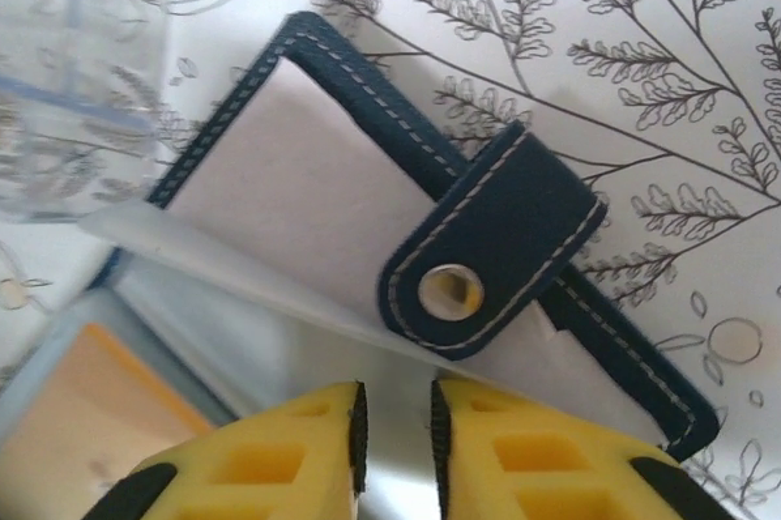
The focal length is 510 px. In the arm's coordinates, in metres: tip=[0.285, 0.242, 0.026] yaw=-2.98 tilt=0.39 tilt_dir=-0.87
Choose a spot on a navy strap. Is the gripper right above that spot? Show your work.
Navy strap: pixel (495, 243)
Where the gripper would land: (407, 388)
Offset right in the image: about 0.017 m
Offset up in the image: about 0.032 m
Image right, in the arm's axes = (cos(yaw), sin(yaw)) = (cos(-2.98), sin(-2.98)) = (-0.987, -0.161)
Image up, in the arm's axes = (-sin(yaw), cos(yaw)) = (0.161, -0.987)
Move = offset right * image right + offset up * image up = 0.017 * (-0.987, -0.161) + 0.032 * (0.161, -0.987) = (-0.012, -0.034) m
New position = tip + move = (0.285, 0.242) + (-0.012, -0.034) = (0.273, 0.208) m
Distance to move = sqrt((-0.012)^2 + (-0.034)^2) = 0.036 m
Lined up (within 0.02 m)? 0.036 >= 0.02, so no
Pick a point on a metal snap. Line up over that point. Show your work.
Metal snap: pixel (449, 289)
Where the gripper would land: (407, 388)
Offset right in the image: about 0.010 m
Offset up in the image: about 0.024 m
Image right, in the arm's axes = (cos(yaw), sin(yaw)) = (cos(-2.98), sin(-2.98)) = (-0.987, -0.161)
Image up, in the arm's axes = (-sin(yaw), cos(yaw)) = (0.161, -0.987)
Move = offset right * image right + offset up * image up = 0.010 * (-0.987, -0.161) + 0.024 * (0.161, -0.987) = (-0.006, -0.025) m
New position = tip + move = (0.285, 0.242) + (-0.006, -0.025) = (0.279, 0.217) m
Distance to move = sqrt((-0.006)^2 + (-0.025)^2) = 0.026 m
Already lined up (within 0.02 m)? 0.026 >= 0.02, so no
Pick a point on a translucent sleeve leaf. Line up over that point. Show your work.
Translucent sleeve leaf: pixel (234, 268)
Where the gripper would land: (407, 388)
Offset right in the image: about -0.032 m
Offset up in the image: about 0.025 m
Image right, in the arm's axes = (cos(yaw), sin(yaw)) = (cos(-2.98), sin(-2.98)) = (-0.987, -0.161)
Image up, in the arm's axes = (-sin(yaw), cos(yaw)) = (0.161, -0.987)
Move = offset right * image right + offset up * image up = -0.032 * (-0.987, -0.161) + 0.025 * (0.161, -0.987) = (0.036, -0.020) m
New position = tip + move = (0.285, 0.242) + (0.036, -0.020) = (0.321, 0.222) m
Distance to move = sqrt(0.036^2 + (-0.020)^2) = 0.041 m
Already lined up (within 0.02 m)? 0.041 >= 0.02, so no
